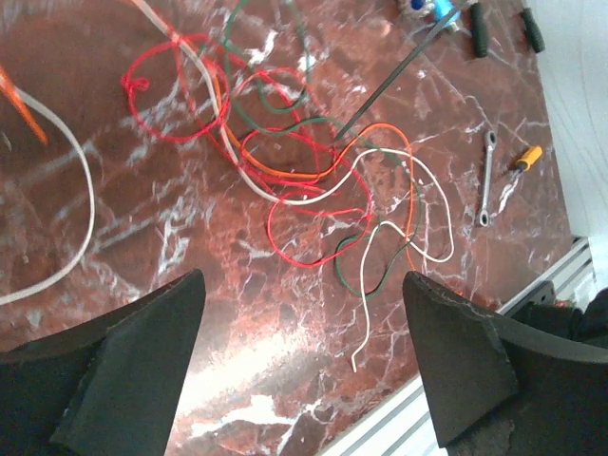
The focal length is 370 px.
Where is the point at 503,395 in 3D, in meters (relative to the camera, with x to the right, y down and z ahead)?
(0.043, 0.036, 0.080)

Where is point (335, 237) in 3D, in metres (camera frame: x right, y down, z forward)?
(0.027, 0.007, 0.331)

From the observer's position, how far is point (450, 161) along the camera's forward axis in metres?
0.45

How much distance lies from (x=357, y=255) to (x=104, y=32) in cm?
25.5

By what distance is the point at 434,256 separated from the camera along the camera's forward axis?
415 mm

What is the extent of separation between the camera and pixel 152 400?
0.10 meters

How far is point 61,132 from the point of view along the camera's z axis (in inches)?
8.39

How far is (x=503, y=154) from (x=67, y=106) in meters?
0.53

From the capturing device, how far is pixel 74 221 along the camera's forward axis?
0.21m

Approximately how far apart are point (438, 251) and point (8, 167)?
1.264 ft

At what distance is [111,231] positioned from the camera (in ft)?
0.74

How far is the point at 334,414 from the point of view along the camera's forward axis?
0.32 metres

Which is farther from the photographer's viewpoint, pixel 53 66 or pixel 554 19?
pixel 554 19

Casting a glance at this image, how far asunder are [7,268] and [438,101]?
43.9cm

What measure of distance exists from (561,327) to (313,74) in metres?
0.43

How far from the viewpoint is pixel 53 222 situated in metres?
0.21

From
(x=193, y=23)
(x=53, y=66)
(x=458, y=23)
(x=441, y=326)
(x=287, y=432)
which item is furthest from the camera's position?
(x=458, y=23)

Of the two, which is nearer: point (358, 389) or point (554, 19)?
point (358, 389)

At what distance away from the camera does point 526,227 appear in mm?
554

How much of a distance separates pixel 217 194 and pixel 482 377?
0.22m

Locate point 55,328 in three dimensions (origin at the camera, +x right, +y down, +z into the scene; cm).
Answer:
(-13.9, 5.5, 20.4)

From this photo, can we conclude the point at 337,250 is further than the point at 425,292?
Yes

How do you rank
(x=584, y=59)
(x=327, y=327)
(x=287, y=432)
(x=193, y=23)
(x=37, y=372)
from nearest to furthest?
(x=37, y=372) < (x=193, y=23) < (x=287, y=432) < (x=327, y=327) < (x=584, y=59)
